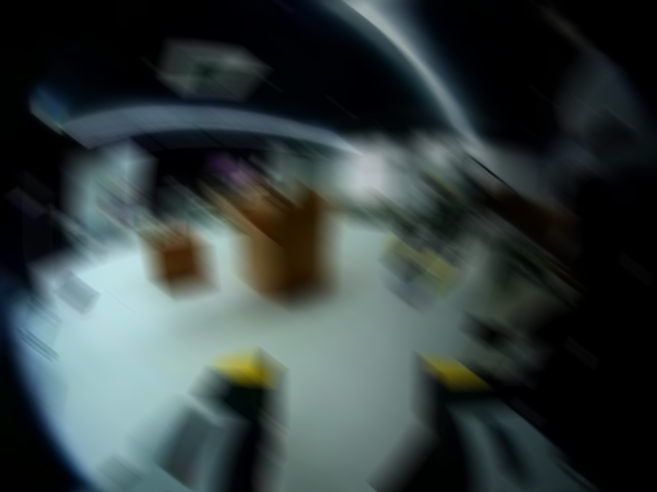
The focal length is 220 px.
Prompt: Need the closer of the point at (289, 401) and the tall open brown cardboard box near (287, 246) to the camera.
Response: point at (289, 401)

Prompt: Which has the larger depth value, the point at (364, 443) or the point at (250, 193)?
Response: point at (250, 193)

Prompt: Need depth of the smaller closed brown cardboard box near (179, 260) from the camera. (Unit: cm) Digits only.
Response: 27.4

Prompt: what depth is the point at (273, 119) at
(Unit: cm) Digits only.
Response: 349.6

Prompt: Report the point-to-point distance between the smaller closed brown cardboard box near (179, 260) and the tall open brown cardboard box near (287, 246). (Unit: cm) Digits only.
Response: 19.8

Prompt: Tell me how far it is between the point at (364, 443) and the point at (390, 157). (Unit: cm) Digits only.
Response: 540.7

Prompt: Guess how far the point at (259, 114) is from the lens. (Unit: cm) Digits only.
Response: 315.2

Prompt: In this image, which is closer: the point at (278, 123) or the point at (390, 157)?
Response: point at (278, 123)

